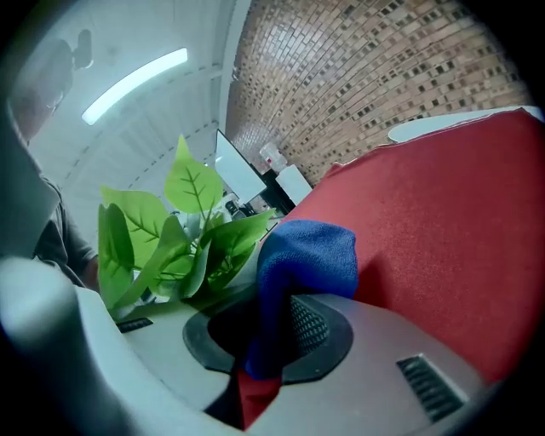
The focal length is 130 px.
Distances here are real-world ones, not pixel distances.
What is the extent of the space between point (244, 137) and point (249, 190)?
5.073ft

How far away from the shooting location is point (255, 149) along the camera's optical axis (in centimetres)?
278.4

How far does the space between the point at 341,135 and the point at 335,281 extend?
168.8cm

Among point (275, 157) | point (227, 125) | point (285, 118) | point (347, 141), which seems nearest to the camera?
point (347, 141)

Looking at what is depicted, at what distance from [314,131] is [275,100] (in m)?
0.731

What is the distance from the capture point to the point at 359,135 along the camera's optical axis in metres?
1.048

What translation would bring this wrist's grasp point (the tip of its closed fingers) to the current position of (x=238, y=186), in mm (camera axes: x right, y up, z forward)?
(-559, 658, 2241)

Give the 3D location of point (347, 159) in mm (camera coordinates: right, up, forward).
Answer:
(976, 725, 1369)

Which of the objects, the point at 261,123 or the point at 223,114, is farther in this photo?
the point at 223,114

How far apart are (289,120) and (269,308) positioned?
82.88 inches

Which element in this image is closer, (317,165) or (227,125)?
(317,165)

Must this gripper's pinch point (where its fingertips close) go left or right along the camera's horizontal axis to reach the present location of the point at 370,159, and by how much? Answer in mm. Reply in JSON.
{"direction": "right", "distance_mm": 293}

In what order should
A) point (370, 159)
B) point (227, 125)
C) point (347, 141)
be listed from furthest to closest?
point (227, 125) > point (347, 141) > point (370, 159)

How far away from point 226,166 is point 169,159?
2406 mm

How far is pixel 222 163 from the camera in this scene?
83.58 inches

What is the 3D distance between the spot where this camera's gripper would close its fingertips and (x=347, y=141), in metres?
1.697

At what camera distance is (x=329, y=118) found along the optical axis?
1152mm

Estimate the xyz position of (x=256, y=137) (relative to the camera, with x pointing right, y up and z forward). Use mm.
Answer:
(-252, 1668, 2401)

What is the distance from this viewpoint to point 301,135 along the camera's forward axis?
1.637 metres

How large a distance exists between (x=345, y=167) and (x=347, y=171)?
4.5 centimetres

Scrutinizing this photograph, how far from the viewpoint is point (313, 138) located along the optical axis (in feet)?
4.973

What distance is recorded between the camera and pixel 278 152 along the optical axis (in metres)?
2.052

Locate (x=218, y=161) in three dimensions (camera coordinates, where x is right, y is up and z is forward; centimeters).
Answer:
(-93.7, 105.6, 218.9)

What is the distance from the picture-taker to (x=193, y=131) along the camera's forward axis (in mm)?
2873

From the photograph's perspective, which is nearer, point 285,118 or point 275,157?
point 285,118

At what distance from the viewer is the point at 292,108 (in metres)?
1.380
